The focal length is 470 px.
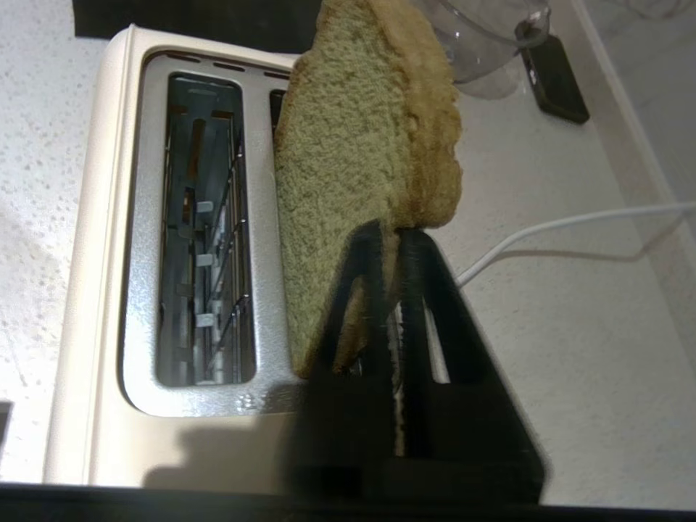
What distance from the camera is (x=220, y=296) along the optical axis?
8.65 inches

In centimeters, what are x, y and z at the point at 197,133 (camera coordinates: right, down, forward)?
(-7.5, -6.3, 23.4)

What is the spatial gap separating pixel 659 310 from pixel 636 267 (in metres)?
0.054

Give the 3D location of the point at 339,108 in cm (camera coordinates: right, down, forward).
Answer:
(-0.3, -4.6, 14.1)

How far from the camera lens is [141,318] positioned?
0.480 feet

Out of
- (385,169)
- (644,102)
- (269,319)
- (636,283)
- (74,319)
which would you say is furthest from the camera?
(644,102)

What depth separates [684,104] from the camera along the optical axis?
0.548 metres

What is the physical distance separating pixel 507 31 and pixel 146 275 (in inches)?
18.58

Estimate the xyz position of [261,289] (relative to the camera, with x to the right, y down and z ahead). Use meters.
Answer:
(-0.031, 0.010, 0.168)

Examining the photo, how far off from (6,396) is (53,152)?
0.565ft

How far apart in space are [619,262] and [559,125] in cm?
19.9

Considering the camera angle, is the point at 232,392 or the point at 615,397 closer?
the point at 232,392

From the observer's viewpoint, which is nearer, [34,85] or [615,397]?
[34,85]

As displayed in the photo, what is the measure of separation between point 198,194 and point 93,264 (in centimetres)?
11.5

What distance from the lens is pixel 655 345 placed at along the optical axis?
494 millimetres

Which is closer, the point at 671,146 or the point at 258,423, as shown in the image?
the point at 258,423

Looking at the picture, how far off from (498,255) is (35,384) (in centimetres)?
39.1

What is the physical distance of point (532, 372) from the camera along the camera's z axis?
1.359 feet

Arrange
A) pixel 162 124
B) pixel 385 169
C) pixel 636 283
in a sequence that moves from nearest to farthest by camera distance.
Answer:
pixel 385 169, pixel 162 124, pixel 636 283

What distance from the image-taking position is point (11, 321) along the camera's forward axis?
278mm

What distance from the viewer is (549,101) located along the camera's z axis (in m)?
0.612

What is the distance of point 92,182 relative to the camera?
0.529 feet

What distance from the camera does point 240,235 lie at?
0.188 m
